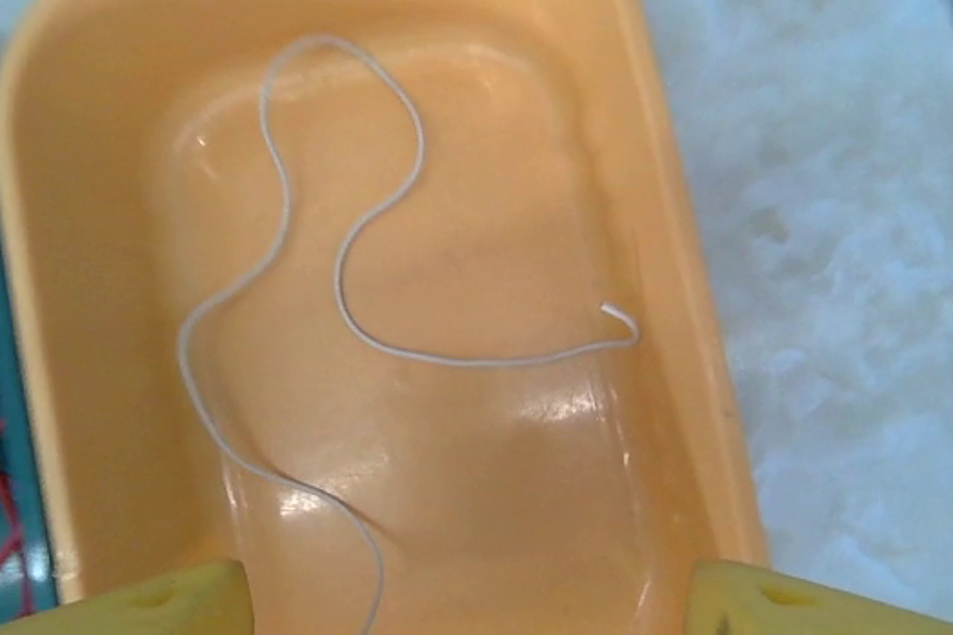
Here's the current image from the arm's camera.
- How far apart are the fingertips and the orange bin at (100, 246)?
- 164 mm
